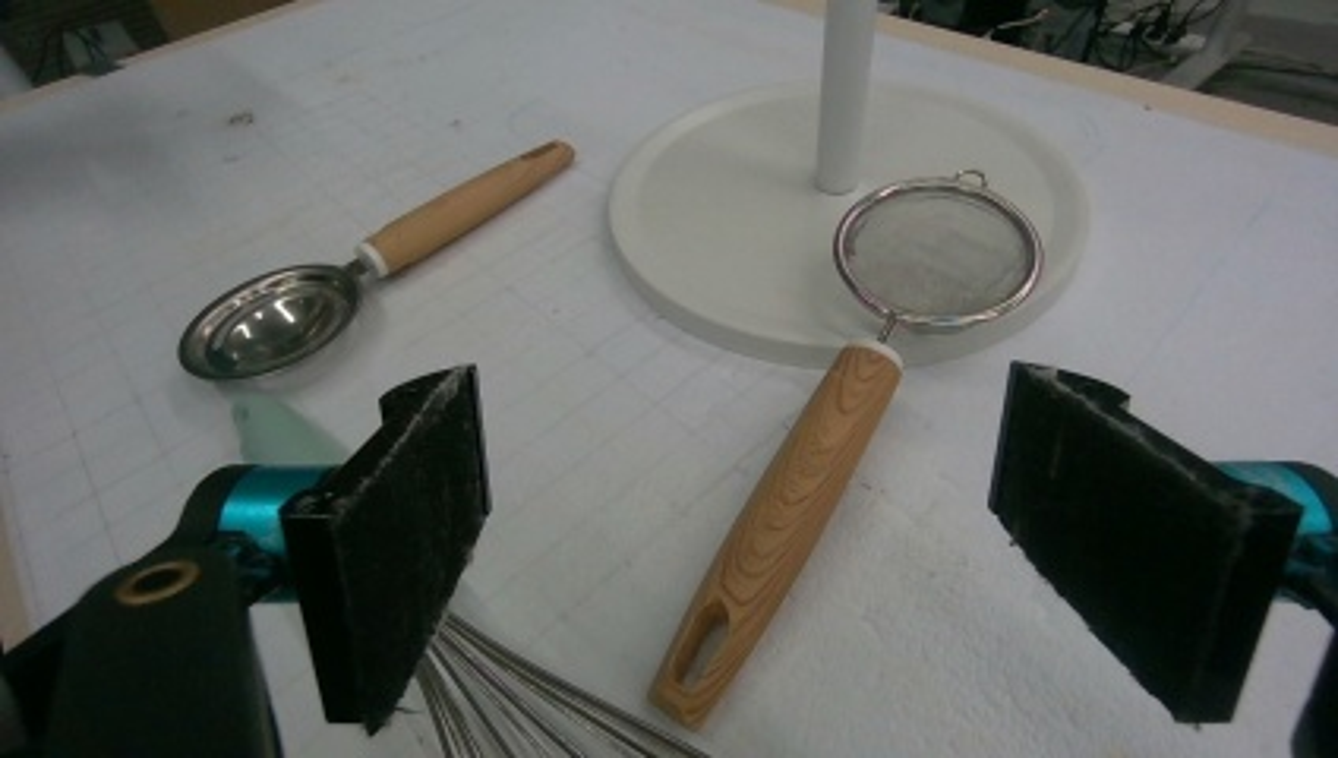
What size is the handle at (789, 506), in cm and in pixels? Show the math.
Real size ≈ 12.0 cm
Edges: (670, 716), (882, 346)
Size in the image = √((882 − 670)² + (716 − 346)²) = 426 px
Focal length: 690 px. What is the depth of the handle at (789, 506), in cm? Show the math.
Depth = focal length × real size ÷ size in the image = 690 × 12.0 ÷ 426 = 19.4 cm
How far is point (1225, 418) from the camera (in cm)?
22.0
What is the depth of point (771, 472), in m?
0.197
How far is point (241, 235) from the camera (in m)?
0.350
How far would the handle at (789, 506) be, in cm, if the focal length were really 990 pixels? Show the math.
Depth = focal length × real size ÷ size in the image = 990 × 12.0 ÷ 426 = 27.9 cm
